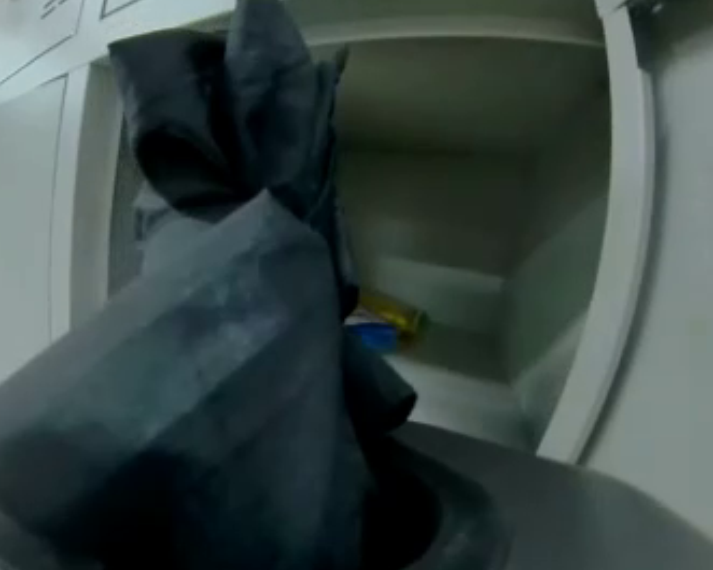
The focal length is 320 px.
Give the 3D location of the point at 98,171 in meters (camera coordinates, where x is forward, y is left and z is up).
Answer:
(0.141, 0.147, 0.066)

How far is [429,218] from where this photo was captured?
0.46m

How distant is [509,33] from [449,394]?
0.27 m

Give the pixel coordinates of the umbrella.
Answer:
(210, 435)

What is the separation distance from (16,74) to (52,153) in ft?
0.46

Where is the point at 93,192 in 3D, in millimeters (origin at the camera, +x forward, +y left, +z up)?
(142, 150, 52)

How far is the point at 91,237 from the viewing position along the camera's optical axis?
0.15m

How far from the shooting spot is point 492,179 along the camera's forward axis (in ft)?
1.40

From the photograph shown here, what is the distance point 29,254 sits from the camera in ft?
0.50

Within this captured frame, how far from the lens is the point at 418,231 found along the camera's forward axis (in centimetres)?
46.3

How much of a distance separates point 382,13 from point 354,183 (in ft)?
1.25

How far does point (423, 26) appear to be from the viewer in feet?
0.33

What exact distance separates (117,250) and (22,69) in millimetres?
201

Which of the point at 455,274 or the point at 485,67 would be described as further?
the point at 455,274

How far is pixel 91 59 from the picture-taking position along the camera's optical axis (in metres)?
0.12

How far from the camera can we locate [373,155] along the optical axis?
45.9 cm
